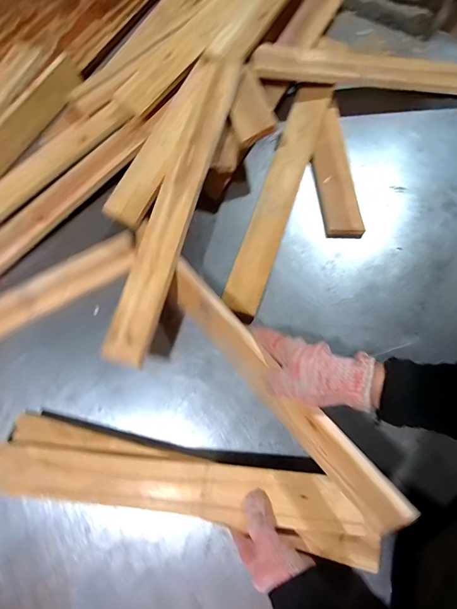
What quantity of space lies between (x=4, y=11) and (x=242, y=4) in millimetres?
505

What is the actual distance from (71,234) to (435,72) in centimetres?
69.1

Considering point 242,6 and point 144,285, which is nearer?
point 144,285

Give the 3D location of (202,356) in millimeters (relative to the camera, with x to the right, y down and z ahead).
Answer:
(-40, 80, 547)

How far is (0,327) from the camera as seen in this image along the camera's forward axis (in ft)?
1.806

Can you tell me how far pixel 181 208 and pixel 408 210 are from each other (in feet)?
1.265

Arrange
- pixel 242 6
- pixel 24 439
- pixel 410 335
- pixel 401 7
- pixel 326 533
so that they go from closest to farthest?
pixel 326 533 < pixel 24 439 < pixel 410 335 < pixel 242 6 < pixel 401 7

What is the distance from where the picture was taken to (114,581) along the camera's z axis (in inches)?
18.55

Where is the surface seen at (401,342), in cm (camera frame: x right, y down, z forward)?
(26.2, 5.8, 53.9)

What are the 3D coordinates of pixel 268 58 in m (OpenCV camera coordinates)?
(0.068, -0.418, 0.603)

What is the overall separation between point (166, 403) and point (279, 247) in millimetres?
299

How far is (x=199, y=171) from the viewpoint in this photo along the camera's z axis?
0.530 m

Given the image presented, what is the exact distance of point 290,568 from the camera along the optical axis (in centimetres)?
38.1

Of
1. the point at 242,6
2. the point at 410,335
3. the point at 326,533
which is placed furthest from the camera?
the point at 242,6

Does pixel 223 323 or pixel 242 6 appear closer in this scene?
pixel 223 323

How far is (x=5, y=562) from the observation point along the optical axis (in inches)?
19.04

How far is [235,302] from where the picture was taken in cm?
54.4

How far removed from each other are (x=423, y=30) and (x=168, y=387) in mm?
835

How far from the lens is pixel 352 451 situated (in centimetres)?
35.6

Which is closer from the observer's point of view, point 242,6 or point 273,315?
point 273,315

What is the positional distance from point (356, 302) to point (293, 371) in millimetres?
250

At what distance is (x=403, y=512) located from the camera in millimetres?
326

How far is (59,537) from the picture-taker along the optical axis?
49.0 centimetres
